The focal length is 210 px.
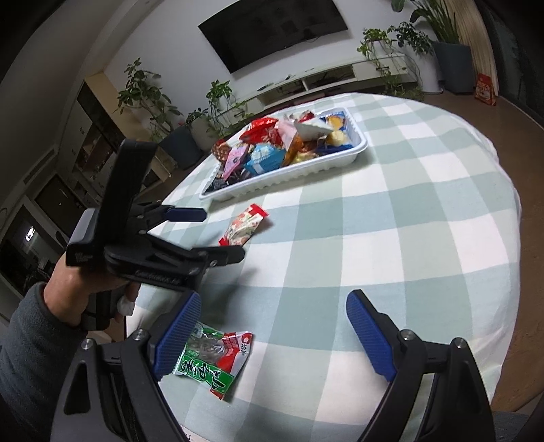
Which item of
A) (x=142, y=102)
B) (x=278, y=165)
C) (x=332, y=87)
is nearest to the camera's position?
(x=278, y=165)

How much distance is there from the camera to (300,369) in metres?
0.128

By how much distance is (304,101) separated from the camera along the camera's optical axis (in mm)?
1793

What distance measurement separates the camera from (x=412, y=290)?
0.409 ft

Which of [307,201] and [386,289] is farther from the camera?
[307,201]

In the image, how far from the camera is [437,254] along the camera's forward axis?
12.8 cm

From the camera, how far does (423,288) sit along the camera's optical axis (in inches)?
4.75

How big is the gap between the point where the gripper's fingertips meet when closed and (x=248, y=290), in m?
0.075

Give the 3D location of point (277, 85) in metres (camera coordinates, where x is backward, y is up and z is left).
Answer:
(-1.635, 1.448, -0.050)

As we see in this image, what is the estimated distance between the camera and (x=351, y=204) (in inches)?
8.18

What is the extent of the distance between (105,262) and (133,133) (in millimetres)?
3240

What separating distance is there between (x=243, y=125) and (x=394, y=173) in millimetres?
2123

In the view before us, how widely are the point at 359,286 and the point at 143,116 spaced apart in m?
3.321

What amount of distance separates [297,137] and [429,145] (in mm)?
189

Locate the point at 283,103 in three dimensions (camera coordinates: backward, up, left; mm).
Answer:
(-1843, 1357, -110)

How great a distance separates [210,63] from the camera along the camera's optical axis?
1.646 meters

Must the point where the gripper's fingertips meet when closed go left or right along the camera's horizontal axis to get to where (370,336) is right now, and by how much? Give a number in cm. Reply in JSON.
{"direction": "right", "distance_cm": 4.5}

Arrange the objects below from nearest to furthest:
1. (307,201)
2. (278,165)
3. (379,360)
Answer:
(379,360) → (307,201) → (278,165)

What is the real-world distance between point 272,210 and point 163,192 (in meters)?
2.639

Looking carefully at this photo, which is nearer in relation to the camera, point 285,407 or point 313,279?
point 285,407

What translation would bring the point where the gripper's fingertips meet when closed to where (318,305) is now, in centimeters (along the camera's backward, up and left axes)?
(-2.7, -1.9, -3.5)

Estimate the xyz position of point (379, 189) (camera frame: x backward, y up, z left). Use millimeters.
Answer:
(-201, 49, -116)

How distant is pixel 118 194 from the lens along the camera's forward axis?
11.5 centimetres

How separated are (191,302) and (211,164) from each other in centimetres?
49.3

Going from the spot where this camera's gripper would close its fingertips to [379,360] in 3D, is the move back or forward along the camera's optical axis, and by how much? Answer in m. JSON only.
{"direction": "back", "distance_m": 0.060}

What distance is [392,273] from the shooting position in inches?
5.60

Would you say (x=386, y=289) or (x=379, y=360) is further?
(x=386, y=289)
